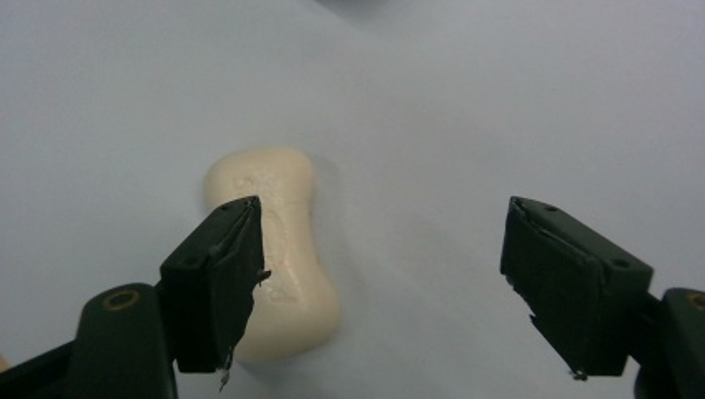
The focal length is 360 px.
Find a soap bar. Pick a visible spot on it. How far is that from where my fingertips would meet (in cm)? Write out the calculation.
Where the fingertips would meet: pixel (380, 220), depth ~ 11.2 cm
Soap bar: pixel (295, 320), depth ~ 13.7 cm
Ahead = object depth - fingertip depth = 13.7 - 11.2 = 2.5 cm
Right of the fingertips ~ -3.0 cm
Down from the fingertips ~ 3.9 cm
Straight-line distance = sqrt(ahead**2 + right**2 + down**2) = sqrt(2.5**2 + (-3.0)**2 + 3.9**2) = 5.5 cm
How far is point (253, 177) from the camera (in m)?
0.16
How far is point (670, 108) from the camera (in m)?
0.21
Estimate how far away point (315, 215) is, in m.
0.18
